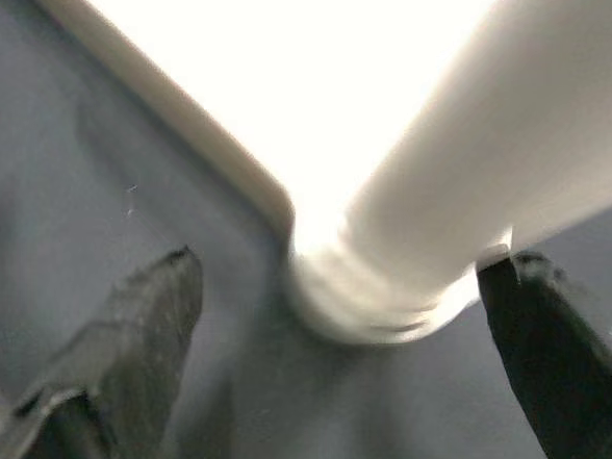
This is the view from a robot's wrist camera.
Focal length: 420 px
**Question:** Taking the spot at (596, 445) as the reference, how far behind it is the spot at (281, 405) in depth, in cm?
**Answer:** 7.2 centimeters

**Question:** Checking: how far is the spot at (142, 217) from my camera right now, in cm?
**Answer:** 15.1 centimeters

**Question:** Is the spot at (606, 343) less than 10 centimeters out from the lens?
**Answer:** yes

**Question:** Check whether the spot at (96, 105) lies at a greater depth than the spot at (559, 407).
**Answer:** yes

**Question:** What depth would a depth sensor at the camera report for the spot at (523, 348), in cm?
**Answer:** 8.1 centimeters

